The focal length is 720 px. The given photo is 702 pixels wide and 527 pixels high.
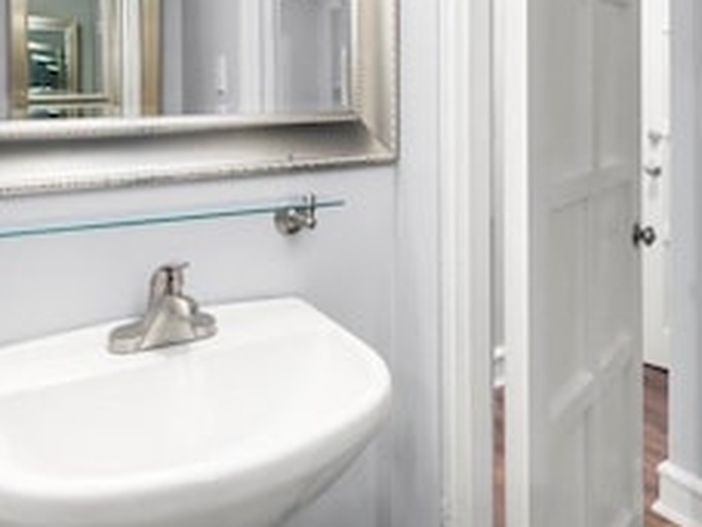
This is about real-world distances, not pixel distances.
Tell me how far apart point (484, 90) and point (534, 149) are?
5.4 inches

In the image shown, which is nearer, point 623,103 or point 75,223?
point 75,223

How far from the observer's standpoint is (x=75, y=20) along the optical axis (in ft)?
3.60

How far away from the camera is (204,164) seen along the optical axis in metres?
1.21

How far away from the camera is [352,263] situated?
139cm

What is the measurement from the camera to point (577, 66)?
131 cm

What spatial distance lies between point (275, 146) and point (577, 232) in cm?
61

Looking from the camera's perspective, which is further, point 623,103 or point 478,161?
point 623,103

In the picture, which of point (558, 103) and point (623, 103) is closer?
point (558, 103)

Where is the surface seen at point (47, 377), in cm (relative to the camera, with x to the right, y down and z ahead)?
(-40, 13, 106)

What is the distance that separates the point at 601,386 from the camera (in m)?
1.58

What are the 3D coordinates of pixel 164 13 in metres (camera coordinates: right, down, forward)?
(-0.30, -0.42, 1.15)

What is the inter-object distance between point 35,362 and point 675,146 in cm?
160

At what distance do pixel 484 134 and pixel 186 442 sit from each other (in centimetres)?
67

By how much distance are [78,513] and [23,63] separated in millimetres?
629

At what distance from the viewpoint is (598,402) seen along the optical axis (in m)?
1.57

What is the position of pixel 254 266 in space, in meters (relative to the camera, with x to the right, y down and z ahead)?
(-0.16, -0.01, 1.30)

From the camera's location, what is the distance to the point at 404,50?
1.29 m

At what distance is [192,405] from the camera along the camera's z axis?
1163mm

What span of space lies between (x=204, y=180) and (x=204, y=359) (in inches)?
11.1

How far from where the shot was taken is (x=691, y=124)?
1.81 m
